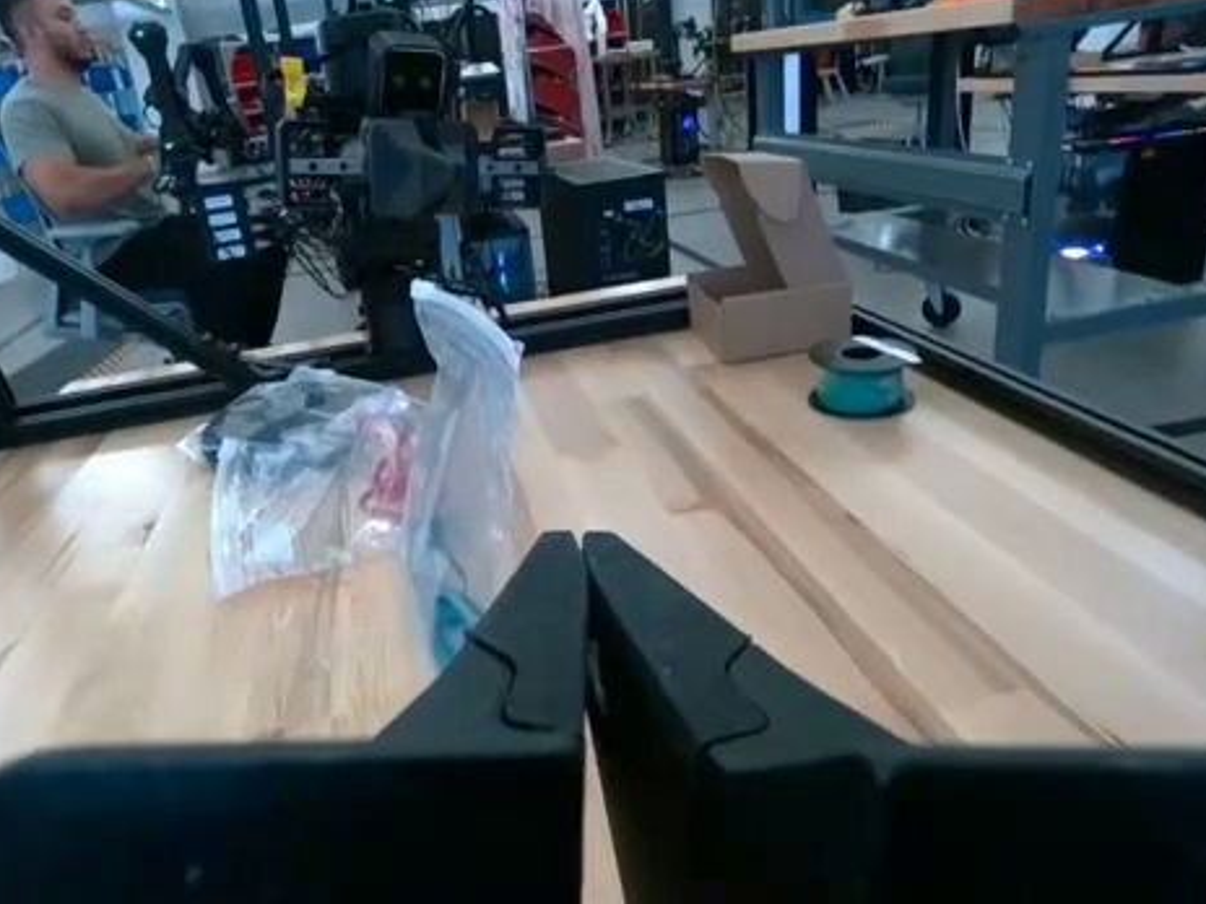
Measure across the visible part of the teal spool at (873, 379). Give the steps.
Actual span ≈ 5.1 cm
Edges: (820, 379), (903, 379)
Span in the image = 903 - 820 = 83 px
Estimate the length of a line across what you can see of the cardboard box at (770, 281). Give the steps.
Actual span ≈ 14.9 cm
Edges: (770, 157), (770, 354)
Span in the image = 354 - 157 = 197 px
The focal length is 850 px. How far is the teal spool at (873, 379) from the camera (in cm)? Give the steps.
Depth = focal length · actual span / span in the image = 850 · 5.1 / 83 = 52.2 cm
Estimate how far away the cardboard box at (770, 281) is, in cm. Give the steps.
Depth = focal length · actual span / span in the image = 850 · 14.9 / 197 = 64.3 cm
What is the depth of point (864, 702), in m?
0.32
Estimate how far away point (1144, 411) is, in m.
2.06
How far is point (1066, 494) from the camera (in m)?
0.43
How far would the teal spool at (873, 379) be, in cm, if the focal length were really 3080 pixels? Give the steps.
Depth = focal length · actual span / span in the image = 3080 · 5.1 / 83 = 189.3 cm
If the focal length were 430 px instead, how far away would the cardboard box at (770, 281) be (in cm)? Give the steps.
Depth = focal length · actual span / span in the image = 430 · 14.9 / 197 = 32.5 cm
